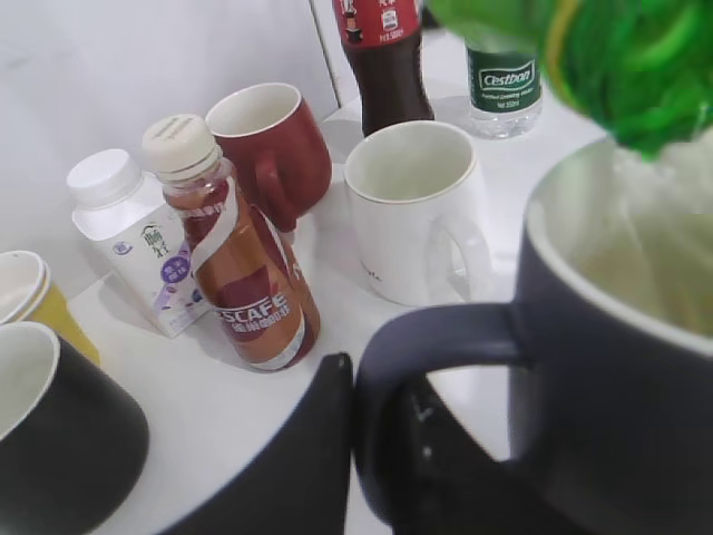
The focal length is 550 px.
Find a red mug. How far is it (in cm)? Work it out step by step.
Position in the image: (272, 146)
Edge pixels: (243, 89), (310, 209)
Span in the image = sqrt((310 - 243)**2 + (209 - 89)**2) = 137 px
Real span ~ 11.1 cm
Distance = focal length * real span / span in the image = 550 * 11.1 / 137 = 44.6 cm
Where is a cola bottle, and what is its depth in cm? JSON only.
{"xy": [386, 55], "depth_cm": 39.2}
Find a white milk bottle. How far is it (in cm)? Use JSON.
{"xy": [127, 230], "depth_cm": 32.8}
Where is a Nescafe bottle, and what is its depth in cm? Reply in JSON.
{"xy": [241, 269], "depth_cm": 28.6}
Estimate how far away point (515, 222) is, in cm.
38.6
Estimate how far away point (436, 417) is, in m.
0.09
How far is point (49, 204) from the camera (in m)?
0.40
